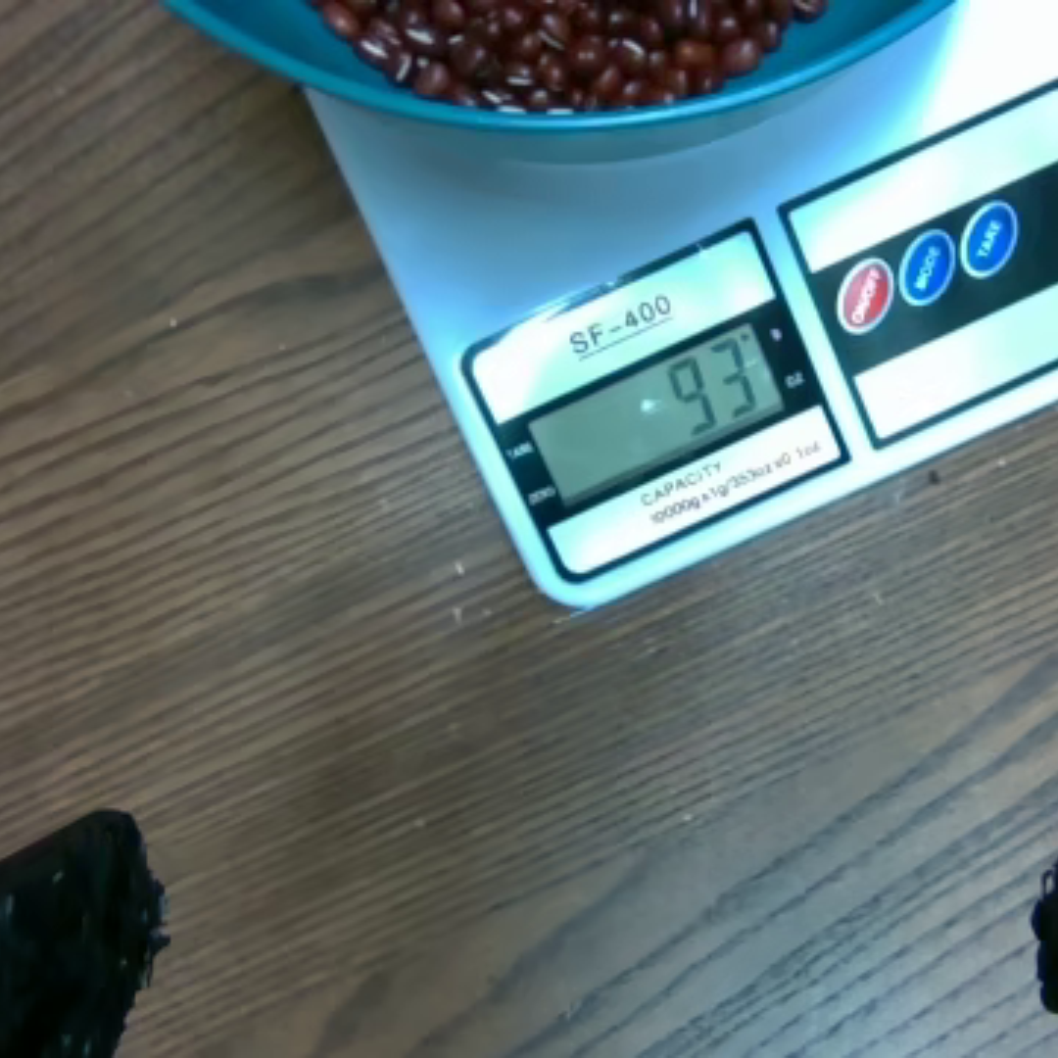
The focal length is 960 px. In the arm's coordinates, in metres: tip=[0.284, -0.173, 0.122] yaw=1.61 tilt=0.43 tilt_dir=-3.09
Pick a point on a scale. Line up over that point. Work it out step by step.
Scale: pixel (739, 318)
Where the gripper would land: (618, 660)
Gap right in the picture ≈ 0.025 m
Gap up in the picture ≈ 0.076 m
Picture right, in the arm's axes = (cos(yaw), sin(yaw)) = (cos(1.61), sin(1.61)) = (-0.039, 0.999)
Picture up, in the arm's axes = (-sin(yaw), cos(yaw)) = (-0.999, -0.039)
Move = gap right × picture right + gap up × picture up = 0.025 × (-0.039, 0.999) + 0.076 × (-0.999, -0.039) = (-0.077, 0.022) m
Target = tip + move = (0.284, -0.173) + (-0.077, 0.022) = (0.207, -0.151) m
Distance to move = √((-0.077)² + 0.022²) = 0.080 m
Lined up before moving (within 0.02 m)? 0.080 ≥ 0.02, so no
